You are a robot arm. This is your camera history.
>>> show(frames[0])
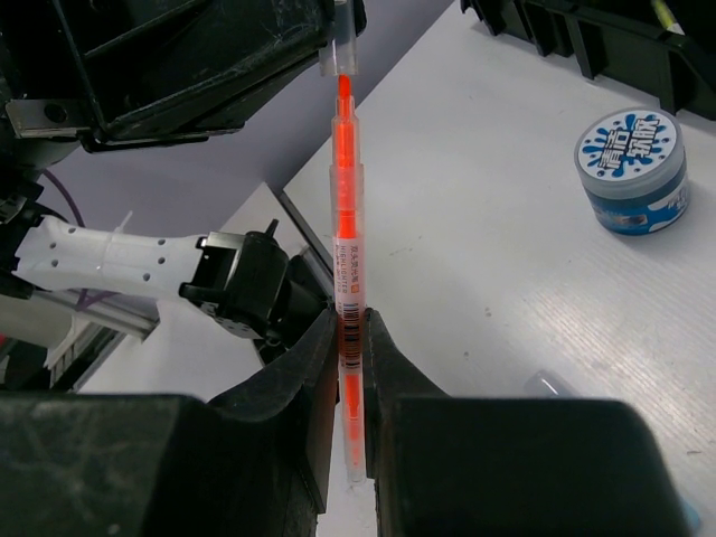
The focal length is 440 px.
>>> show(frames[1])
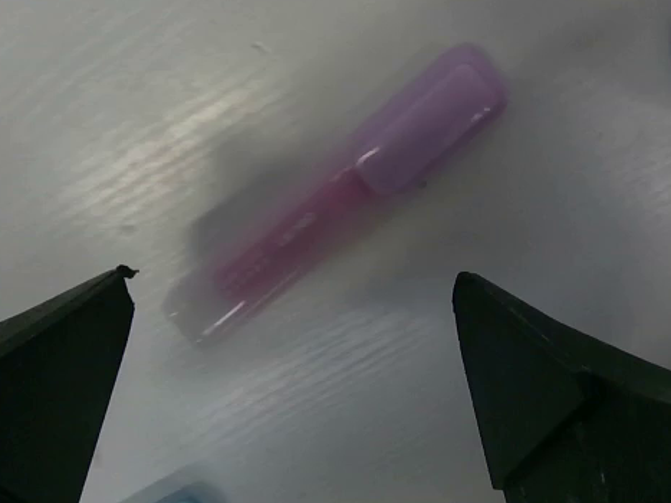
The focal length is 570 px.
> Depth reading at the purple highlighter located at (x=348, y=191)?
approx. 0.162 m
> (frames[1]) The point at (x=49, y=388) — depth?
approx. 0.105 m
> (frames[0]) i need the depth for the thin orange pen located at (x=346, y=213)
approx. 0.128 m
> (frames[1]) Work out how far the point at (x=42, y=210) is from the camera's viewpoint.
approx. 0.175 m
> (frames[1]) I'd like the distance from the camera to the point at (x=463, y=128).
approx. 0.156 m
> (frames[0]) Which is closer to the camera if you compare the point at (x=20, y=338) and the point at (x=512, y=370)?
the point at (x=512, y=370)
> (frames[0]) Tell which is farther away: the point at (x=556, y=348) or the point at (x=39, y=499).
the point at (x=556, y=348)
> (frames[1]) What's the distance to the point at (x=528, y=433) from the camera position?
approx. 0.103 m
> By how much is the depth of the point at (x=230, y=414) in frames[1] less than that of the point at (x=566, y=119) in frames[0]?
0.224 m
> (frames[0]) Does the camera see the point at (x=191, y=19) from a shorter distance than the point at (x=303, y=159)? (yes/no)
yes
